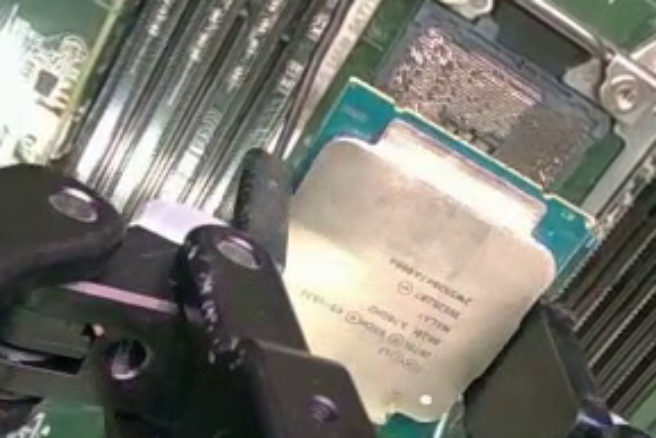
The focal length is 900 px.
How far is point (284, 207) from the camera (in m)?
0.134
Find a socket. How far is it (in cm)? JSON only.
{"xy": [498, 87], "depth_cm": 20.1}
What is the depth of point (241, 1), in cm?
19.5
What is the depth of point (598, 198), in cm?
21.7
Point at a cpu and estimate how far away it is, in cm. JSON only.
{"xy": [441, 289], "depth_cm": 14.3}
